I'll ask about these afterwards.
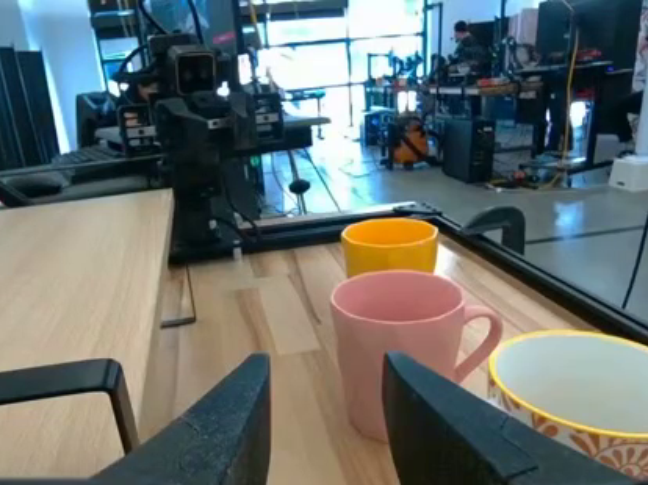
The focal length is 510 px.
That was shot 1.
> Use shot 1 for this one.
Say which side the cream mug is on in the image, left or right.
Right.
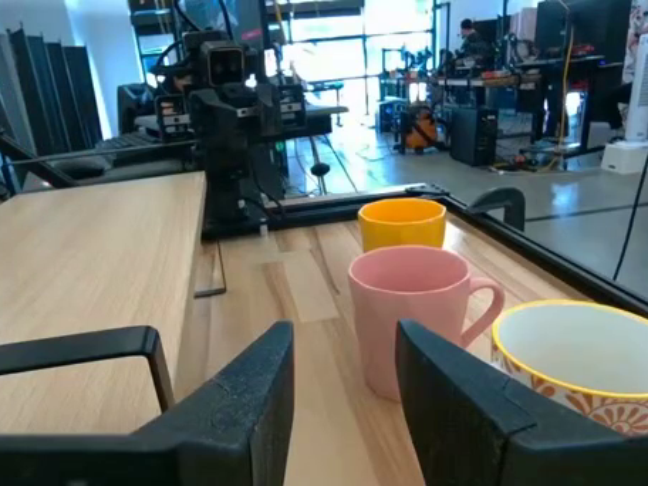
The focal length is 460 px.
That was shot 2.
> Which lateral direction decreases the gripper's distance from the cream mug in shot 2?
Right.
